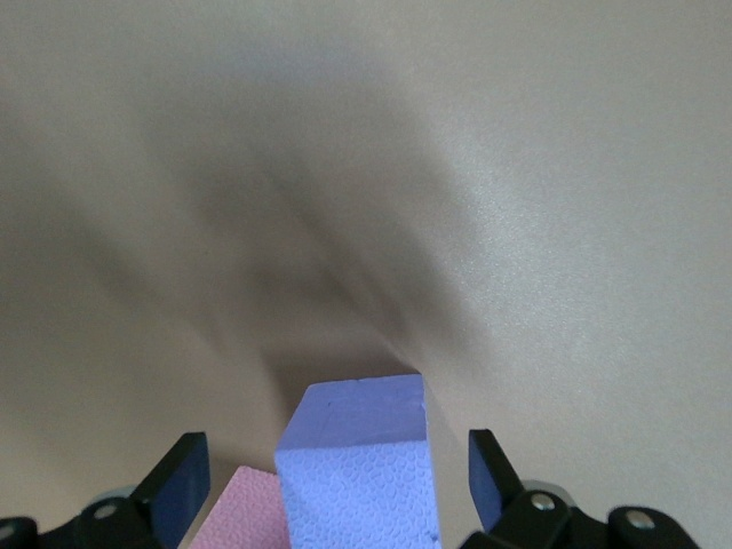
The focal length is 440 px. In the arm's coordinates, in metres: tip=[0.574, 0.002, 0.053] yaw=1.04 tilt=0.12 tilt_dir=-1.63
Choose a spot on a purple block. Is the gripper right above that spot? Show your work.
Purple block: at (360, 459)
Where the gripper would land: (339, 437)
Offset right in the picture: about 0.008 m
Offset up in the picture: about -0.004 m
Picture right, in the arm's axes = (cos(yaw), sin(yaw)) = (cos(1.04), sin(1.04)) = (0.506, 0.862)
Picture up, in the arm's axes = (-sin(yaw), cos(yaw)) = (-0.862, 0.506)
Move = offset right * picture right + offset up * picture up = 0.008 * (0.506, 0.862) + (-0.004) * (-0.862, 0.506) = (0.007, 0.005) m
Target = tip + move = (0.574, 0.002) + (0.007, 0.005) = (0.581, 0.007) m
Distance to move = sqrt(0.007^2 + 0.005^2) = 0.009 m
Lined up (within 0.02 m)? 0.009 < 0.02, so yes
